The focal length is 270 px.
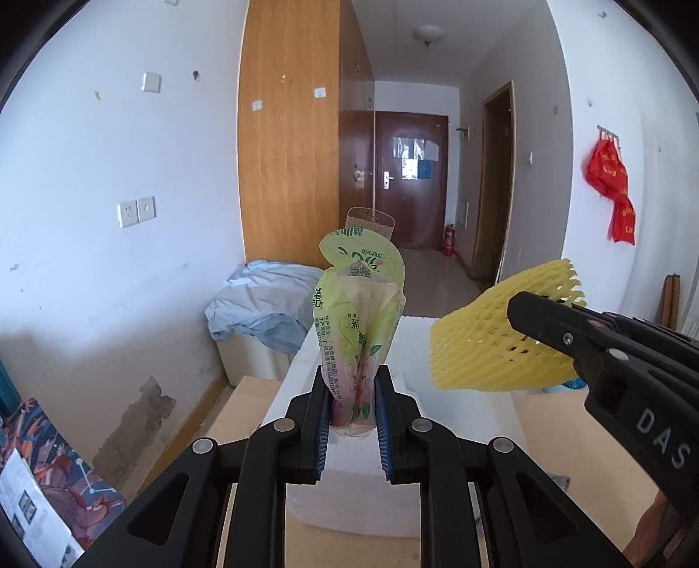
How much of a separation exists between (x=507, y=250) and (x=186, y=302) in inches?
86.13

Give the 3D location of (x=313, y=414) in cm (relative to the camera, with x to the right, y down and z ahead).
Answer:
(-1.3, 3.7, 8.5)

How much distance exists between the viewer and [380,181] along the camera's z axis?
3.435 meters

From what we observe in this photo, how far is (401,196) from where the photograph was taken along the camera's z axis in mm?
3486

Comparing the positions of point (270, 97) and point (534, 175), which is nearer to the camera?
point (270, 97)

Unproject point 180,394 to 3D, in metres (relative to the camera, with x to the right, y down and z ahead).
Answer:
(-0.767, 0.409, 0.986)

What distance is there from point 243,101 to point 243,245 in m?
0.871

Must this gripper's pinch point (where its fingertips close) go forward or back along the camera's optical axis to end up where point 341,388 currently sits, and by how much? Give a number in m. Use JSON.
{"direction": "back", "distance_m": 0.032}

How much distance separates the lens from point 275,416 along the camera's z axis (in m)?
0.163

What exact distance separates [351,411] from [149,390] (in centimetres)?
109.3

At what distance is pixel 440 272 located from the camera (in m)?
2.955

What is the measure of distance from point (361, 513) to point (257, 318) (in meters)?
1.027

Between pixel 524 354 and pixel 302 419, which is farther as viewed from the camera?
pixel 524 354

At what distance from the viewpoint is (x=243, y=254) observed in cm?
149.4

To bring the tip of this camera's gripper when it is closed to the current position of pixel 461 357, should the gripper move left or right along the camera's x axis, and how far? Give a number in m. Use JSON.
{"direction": "right", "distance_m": 0.067}

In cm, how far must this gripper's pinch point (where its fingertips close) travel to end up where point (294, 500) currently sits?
13.1

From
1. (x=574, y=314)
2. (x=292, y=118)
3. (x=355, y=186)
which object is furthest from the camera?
(x=355, y=186)

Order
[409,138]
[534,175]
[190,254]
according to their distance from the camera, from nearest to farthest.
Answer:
[190,254] → [534,175] → [409,138]

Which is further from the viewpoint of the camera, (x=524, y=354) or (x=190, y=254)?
(x=190, y=254)

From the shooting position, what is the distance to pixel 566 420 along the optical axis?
11.51 inches

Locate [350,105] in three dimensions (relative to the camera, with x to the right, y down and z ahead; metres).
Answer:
(-0.001, -1.253, 1.366)

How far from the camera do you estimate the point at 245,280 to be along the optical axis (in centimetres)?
136.2

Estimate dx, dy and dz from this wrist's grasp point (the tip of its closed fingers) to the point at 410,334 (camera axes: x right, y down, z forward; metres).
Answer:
(0.062, -0.003, 0.139)

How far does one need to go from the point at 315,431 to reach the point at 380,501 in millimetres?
114

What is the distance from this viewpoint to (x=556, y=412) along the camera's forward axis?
12.24 inches

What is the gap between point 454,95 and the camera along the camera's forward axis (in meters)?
2.697

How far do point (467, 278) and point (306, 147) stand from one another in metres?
2.273
